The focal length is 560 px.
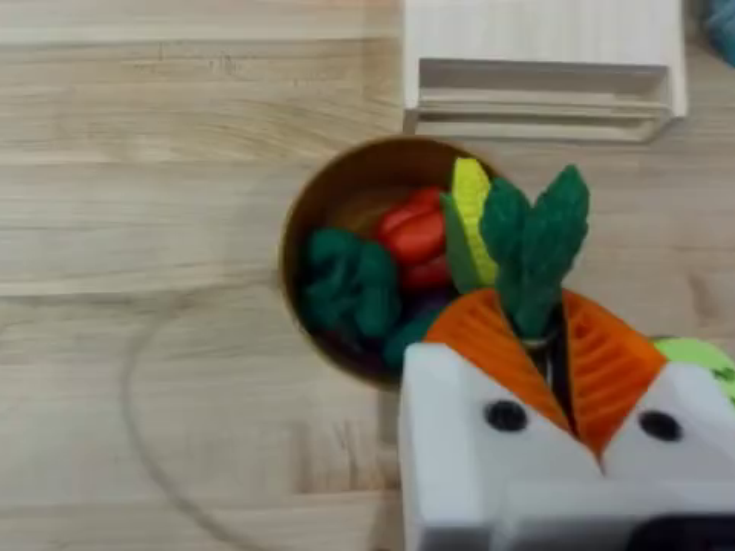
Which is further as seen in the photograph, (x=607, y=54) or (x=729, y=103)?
(x=729, y=103)

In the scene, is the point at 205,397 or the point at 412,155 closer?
the point at 412,155

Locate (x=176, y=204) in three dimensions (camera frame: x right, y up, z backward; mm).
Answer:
(-134, 50, -398)

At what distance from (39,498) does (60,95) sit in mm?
278

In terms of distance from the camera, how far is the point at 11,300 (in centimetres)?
38.7

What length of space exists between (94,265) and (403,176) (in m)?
0.222

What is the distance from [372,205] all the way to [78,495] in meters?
0.269

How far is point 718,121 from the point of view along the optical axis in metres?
0.407

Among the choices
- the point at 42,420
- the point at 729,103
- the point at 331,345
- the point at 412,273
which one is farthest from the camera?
the point at 729,103

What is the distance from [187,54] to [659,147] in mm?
353

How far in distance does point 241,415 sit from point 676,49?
37.5 cm

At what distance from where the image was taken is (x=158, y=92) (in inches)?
16.18

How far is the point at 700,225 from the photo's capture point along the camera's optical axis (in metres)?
0.394

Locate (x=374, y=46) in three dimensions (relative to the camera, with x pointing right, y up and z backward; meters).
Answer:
(0.005, 0.170, -0.417)

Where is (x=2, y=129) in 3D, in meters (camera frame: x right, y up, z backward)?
(-0.260, 0.104, -0.407)

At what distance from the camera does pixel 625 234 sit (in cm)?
39.3

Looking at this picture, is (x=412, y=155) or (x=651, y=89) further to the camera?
(x=651, y=89)

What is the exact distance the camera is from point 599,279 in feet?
1.275

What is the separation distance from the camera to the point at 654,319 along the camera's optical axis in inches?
15.11

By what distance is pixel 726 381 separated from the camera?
356 mm

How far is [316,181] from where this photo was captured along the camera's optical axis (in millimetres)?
301

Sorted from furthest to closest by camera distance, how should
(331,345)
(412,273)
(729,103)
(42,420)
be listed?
(729,103), (42,420), (412,273), (331,345)

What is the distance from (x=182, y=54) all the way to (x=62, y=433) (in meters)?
0.279
